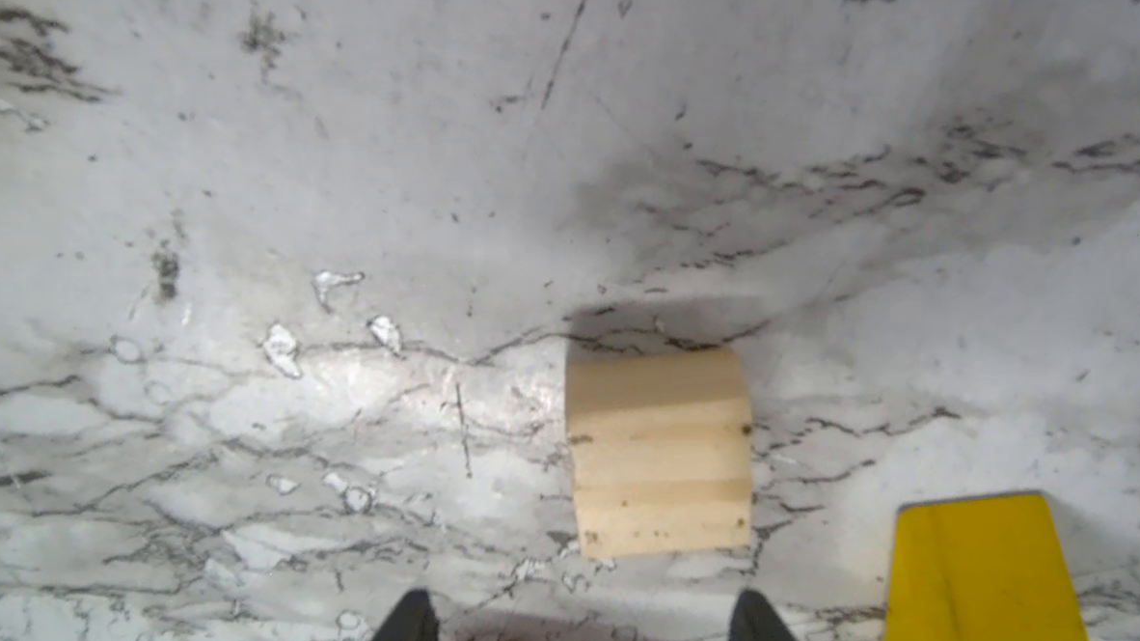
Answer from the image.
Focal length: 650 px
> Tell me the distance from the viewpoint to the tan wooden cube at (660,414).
10.2 cm
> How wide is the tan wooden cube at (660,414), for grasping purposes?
2.8 cm
